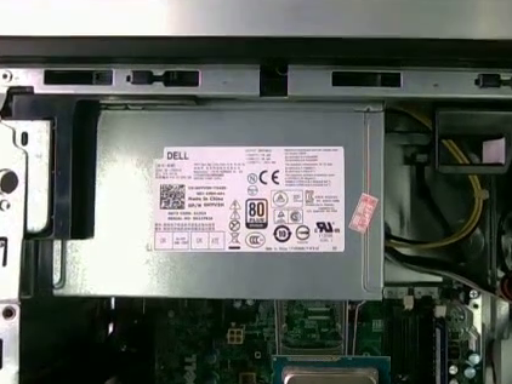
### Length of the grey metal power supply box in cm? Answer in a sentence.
The maximum extent of the grey metal power supply box is roughly 11.1cm.

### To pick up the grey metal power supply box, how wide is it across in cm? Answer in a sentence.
For the grey metal power supply box, the width is 7.8cm.

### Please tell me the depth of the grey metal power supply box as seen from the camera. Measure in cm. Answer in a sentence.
Looking through the camera, the grey metal power supply box is about 19.3cm away.

